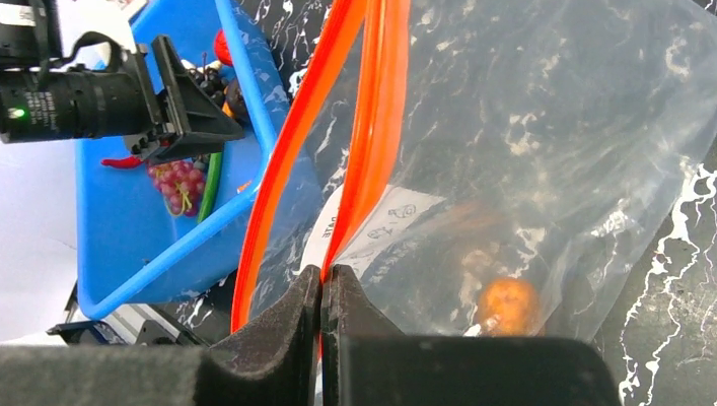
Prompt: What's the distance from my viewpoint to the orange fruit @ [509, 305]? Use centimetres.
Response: 35.3cm

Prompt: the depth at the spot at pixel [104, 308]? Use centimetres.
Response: 44.7cm

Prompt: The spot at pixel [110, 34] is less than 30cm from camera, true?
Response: no

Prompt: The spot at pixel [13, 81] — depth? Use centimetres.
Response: 32.6cm

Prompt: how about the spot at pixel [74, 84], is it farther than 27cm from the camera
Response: yes

